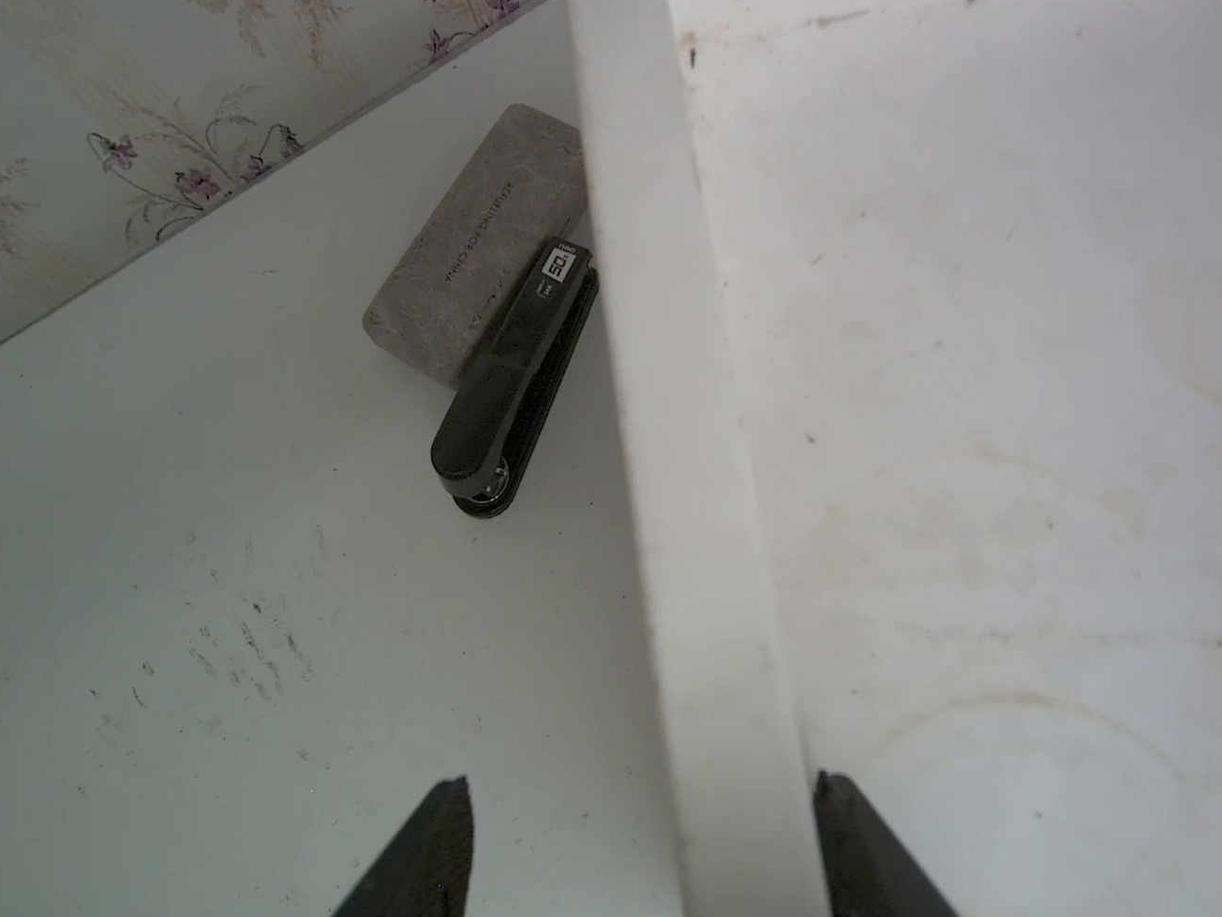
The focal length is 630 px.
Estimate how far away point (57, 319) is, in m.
0.393
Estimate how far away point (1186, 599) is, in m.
0.102
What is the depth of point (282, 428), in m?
0.371
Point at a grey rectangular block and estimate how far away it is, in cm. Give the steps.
Position in the image: (514, 202)
Edges: (436, 208), (523, 269)
Apparent size = √((523 - 436)² + (269 - 208)²) = 106 px
True size ≈ 6.4 cm
Depth = focal length × true size / apparent size = 630 × 6.4 / 106 = 38.0 cm
